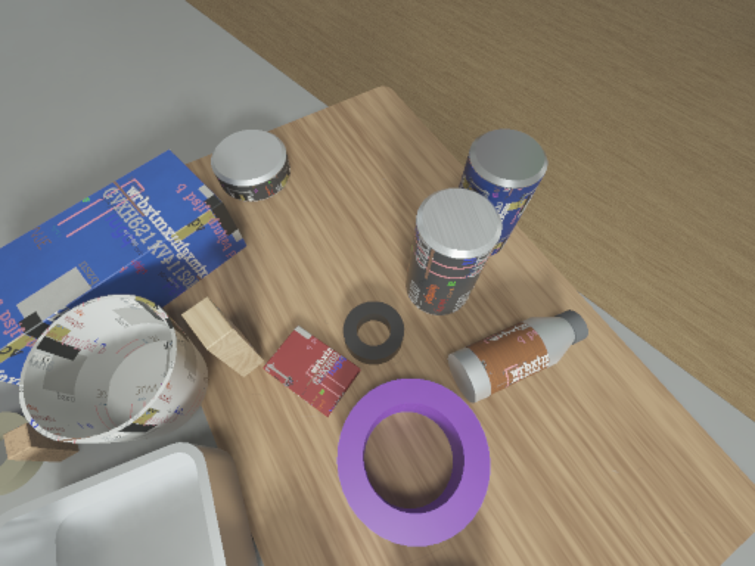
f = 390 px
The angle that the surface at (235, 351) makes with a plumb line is 0°.
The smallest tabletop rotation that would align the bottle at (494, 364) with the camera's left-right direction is 24°.
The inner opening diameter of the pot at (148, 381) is 10.2 cm.
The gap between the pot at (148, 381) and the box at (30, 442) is 2.5 cm.
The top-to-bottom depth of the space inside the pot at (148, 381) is 8.0 cm.
